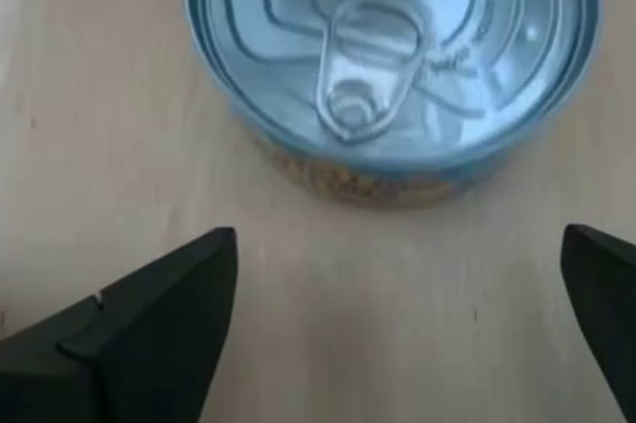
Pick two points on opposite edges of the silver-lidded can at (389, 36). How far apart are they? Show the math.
True size ≈ 7.8 cm
Edge pixels: (194, 36), (596, 36)
Apparent size = 596 − 194 = 402 px
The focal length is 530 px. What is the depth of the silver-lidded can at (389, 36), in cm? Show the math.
Distance = focal length × true size ÷ apparent size = 530 × 7.8 ÷ 402 = 10.3 cm
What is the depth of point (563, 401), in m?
0.115
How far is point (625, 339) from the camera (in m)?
0.087
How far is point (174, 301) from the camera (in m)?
0.077
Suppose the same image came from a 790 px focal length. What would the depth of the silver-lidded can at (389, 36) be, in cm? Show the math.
Distance = focal length × true size ÷ apparent size = 790 × 7.8 ÷ 402 = 15.3 cm
